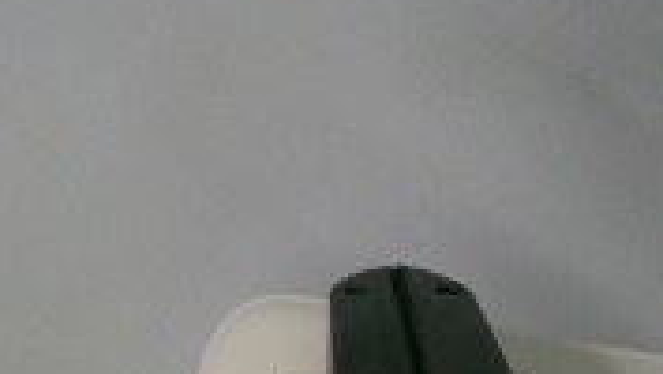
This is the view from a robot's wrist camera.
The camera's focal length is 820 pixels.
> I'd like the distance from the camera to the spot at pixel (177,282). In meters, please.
0.161 meters
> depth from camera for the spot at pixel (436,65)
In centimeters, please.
16.7 centimeters
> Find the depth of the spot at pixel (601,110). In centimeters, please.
15.3 centimeters
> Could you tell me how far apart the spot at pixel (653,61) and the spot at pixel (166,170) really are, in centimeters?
9.8 centimeters
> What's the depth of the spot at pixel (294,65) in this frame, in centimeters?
17.6 centimeters
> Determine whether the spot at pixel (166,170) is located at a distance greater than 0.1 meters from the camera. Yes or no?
yes
